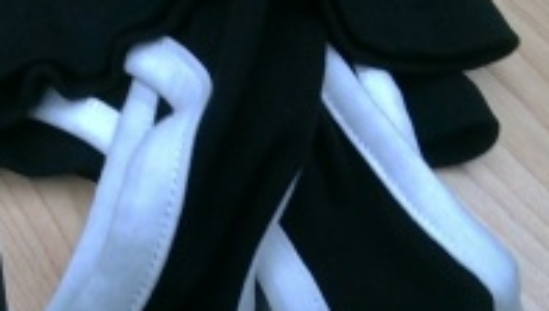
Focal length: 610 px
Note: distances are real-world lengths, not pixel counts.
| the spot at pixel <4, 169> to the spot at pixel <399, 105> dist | 98 mm |
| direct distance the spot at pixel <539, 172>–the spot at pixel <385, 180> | 57 mm |
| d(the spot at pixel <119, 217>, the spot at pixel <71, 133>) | 48 mm |
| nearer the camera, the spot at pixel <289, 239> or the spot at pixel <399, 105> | the spot at pixel <289, 239> |
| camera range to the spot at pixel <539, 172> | 173 mm |
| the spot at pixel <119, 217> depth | 100 mm |
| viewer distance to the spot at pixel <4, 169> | 144 mm |
